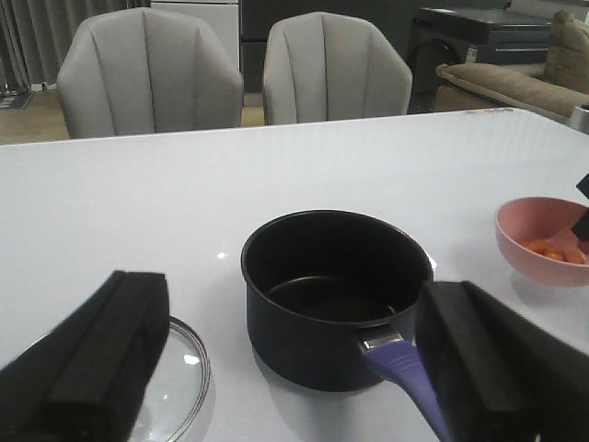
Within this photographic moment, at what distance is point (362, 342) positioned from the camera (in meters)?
0.336

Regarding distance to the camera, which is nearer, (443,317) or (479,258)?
(443,317)

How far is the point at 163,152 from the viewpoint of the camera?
0.787 metres

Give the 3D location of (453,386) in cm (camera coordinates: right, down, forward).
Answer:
(3.0, 3.6, 8.7)

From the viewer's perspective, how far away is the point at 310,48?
130.0 cm

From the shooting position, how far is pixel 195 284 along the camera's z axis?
491 mm

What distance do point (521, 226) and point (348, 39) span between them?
942 millimetres

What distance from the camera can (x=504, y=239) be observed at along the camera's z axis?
1.558 feet

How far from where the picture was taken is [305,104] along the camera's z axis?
4.339ft

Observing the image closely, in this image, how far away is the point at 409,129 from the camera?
94.6 centimetres

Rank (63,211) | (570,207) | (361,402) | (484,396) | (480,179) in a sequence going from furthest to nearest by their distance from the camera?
(480,179), (63,211), (570,207), (361,402), (484,396)

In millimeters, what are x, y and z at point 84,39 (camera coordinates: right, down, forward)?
(-510, -389, 1099)

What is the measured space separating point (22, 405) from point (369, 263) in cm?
42.5

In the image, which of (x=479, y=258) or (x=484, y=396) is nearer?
(x=484, y=396)

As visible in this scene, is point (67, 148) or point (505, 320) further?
point (67, 148)

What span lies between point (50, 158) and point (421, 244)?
0.594m

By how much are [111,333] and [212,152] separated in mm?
735

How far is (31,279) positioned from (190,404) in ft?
0.798

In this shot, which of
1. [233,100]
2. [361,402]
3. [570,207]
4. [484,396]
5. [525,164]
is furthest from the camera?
[233,100]

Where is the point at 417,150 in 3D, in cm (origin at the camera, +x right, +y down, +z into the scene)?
(22.8, -9.4, 84.5)

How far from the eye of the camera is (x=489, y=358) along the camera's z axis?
8.3 cm

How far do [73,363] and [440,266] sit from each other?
0.504 metres

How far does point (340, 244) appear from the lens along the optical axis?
47.9cm
